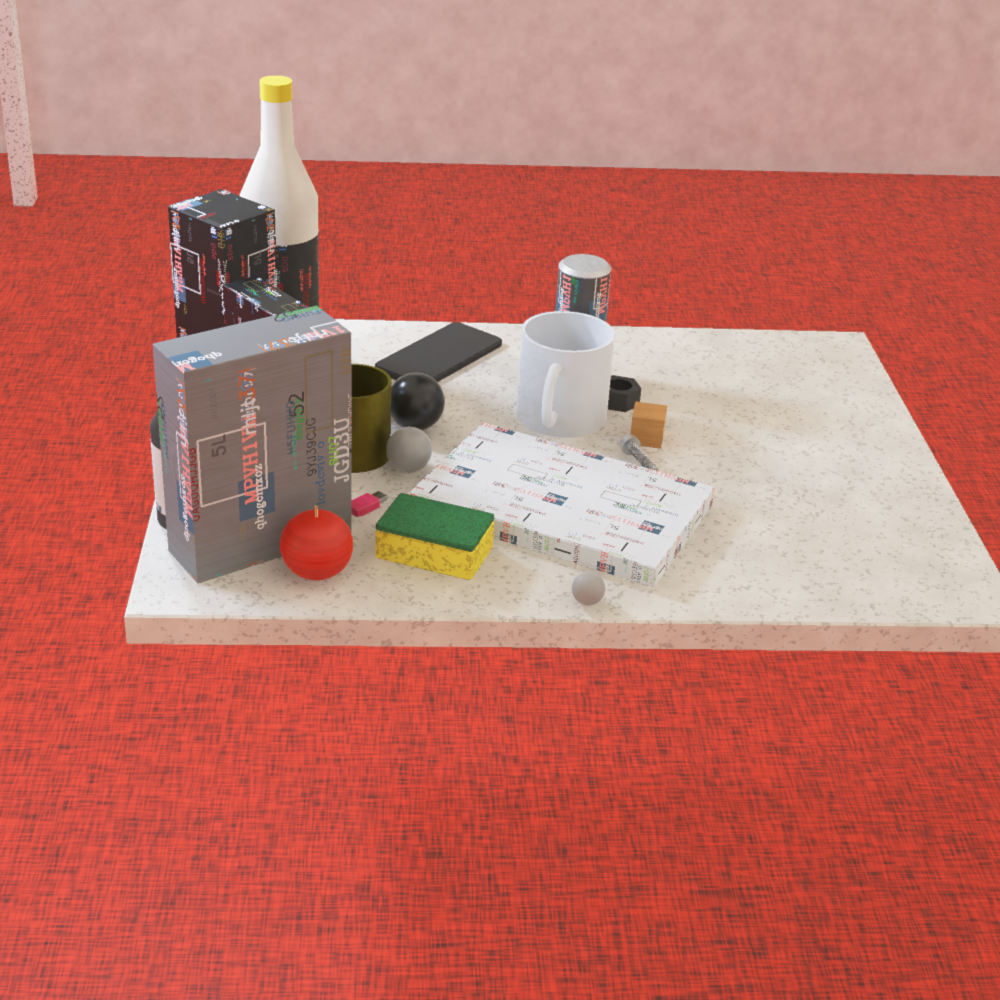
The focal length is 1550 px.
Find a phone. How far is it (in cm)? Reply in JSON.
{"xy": [441, 352], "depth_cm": 165.2}
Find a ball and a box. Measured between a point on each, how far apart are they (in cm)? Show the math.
Ball: at (409, 449), depth: about 142.7 cm
Box: at (252, 436), depth: about 124.8 cm
Offset across the image: about 11.6 cm
Depth offset = 142.7 - 124.8 = 17.9 cm
Distance = sqrt(offset across the image^2 + depth offset^2) = sqrt(11.6^2 + 17.9^2) = 21.3 cm
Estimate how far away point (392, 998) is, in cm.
171.0
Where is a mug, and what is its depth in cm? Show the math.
Pixel: (564, 377)
Edge pixels: (558, 436), (570, 312)
Size in pixels = sqrt((570 - 558)^2 + (436 - 312)^2) = 125 px
Physical size: about 13.0 cm
Distance from the camera = focal length * physical size / size in pixels = 1550 * 13.0 / 125 = 161.2 cm
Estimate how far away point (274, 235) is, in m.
1.439
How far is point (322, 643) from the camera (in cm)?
126.9
